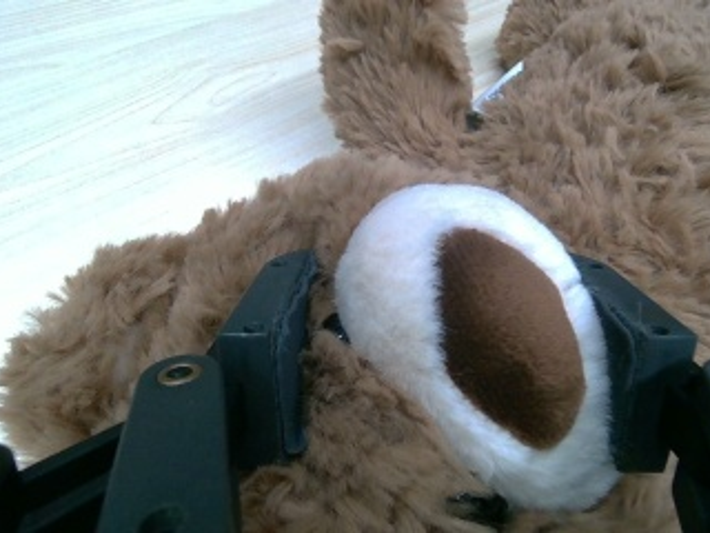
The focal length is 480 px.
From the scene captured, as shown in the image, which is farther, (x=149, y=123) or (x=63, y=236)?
(x=149, y=123)

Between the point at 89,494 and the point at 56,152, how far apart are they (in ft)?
0.590

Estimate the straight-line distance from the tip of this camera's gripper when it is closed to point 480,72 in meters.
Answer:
0.191

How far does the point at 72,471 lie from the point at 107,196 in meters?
0.153

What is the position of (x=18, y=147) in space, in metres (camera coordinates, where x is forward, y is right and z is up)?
(0.202, -0.134, 0.048)

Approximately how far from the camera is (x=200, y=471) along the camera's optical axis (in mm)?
53

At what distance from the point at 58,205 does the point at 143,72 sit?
7.9 cm

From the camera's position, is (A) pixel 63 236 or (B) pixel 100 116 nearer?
(A) pixel 63 236

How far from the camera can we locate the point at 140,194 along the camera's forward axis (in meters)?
0.197

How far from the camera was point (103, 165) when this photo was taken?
0.202 metres

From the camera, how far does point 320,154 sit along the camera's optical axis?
0.217 m

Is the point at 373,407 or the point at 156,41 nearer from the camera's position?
the point at 373,407

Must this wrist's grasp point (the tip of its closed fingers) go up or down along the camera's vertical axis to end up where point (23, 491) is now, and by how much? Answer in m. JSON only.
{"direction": "down", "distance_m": 0.020}

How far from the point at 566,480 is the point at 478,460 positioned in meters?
0.014

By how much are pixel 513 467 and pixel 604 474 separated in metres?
0.015

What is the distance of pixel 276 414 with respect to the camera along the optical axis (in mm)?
76

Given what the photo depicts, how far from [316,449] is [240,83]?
0.651 ft

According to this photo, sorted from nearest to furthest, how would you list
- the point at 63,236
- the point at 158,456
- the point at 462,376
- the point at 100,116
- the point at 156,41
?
1. the point at 158,456
2. the point at 462,376
3. the point at 63,236
4. the point at 100,116
5. the point at 156,41

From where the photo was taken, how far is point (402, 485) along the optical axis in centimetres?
7.6

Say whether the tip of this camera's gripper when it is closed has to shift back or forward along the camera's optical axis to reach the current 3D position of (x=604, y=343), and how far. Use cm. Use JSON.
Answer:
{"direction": "back", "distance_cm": 3.4}

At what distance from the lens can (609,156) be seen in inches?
5.50

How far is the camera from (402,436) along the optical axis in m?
0.079

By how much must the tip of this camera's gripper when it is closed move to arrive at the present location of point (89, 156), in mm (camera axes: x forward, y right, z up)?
(91, -125, 52)

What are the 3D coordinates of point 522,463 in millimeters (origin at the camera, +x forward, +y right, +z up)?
(75, 27, -32)

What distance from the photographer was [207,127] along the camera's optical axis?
0.218 m

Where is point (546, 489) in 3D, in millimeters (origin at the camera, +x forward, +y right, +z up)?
(74, 31, -36)

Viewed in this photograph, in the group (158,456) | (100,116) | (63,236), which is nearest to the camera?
(158,456)
